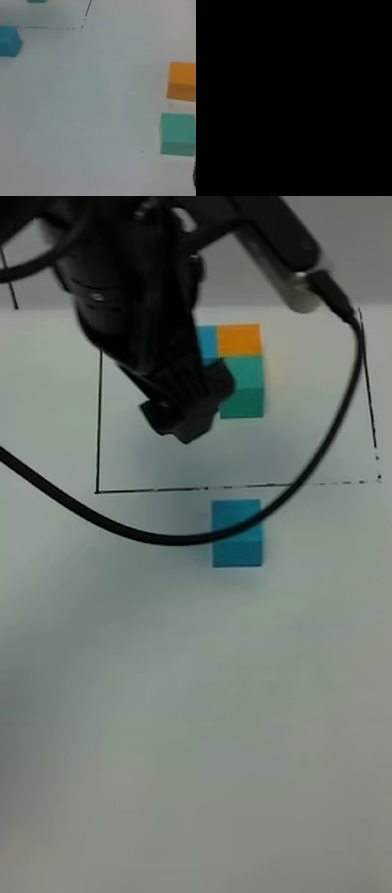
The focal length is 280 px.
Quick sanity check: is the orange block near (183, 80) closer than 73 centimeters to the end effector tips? yes
